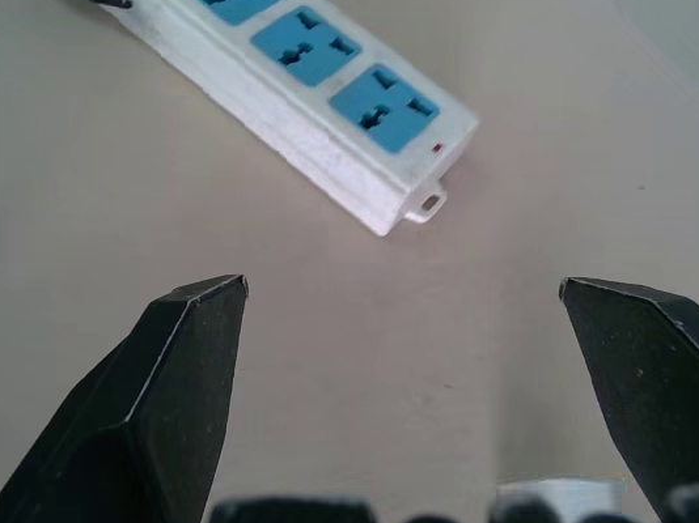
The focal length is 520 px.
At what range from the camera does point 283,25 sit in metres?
0.21

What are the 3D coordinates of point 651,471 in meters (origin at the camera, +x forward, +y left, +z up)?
(0.075, -0.044, -0.031)

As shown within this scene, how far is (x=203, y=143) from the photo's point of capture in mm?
222

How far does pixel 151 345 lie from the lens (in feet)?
0.23

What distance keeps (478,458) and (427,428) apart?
0.02m

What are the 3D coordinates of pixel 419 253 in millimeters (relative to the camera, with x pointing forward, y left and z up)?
(225, -31, 4)

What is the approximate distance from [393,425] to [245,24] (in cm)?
16.8

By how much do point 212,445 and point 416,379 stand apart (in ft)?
0.42

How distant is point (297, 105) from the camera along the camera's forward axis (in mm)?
197

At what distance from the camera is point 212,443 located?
8.3 cm

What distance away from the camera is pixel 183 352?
2.82 inches

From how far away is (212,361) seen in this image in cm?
8.4

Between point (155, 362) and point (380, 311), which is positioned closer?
point (155, 362)

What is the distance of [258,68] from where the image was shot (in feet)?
0.65

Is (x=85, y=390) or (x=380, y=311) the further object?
(x=380, y=311)

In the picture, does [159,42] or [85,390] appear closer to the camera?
[85,390]

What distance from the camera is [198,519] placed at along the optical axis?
0.07 m

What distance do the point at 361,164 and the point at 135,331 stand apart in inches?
5.40

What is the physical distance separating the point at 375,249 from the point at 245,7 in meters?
0.11

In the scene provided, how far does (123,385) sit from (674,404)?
72mm

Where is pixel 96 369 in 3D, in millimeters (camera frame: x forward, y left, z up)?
(66, 32, -13)
